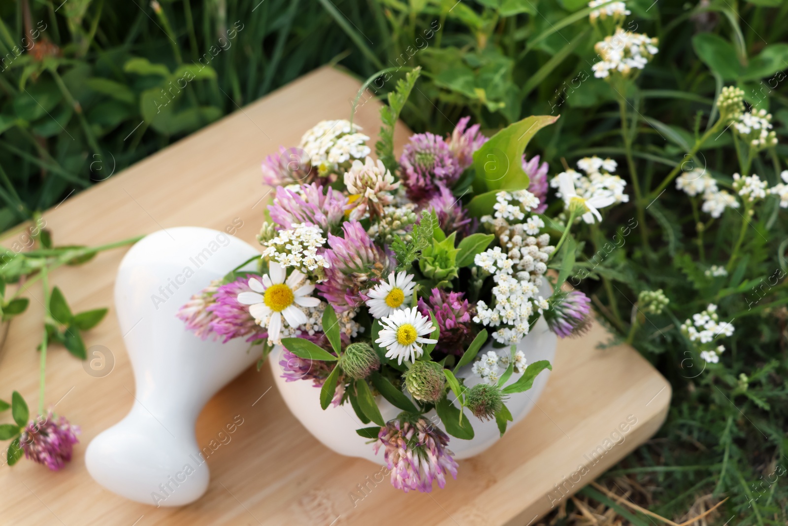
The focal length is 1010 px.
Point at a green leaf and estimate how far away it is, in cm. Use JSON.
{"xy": [392, 118], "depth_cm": 36.4}
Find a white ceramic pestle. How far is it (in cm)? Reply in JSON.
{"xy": [168, 366], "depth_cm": 41.6}
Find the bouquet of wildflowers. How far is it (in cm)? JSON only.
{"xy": [412, 277], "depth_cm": 34.3}
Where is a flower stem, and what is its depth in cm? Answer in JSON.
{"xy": [633, 173], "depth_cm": 47.5}
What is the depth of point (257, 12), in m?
0.594
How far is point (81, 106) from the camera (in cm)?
57.4
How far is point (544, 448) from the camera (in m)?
0.437
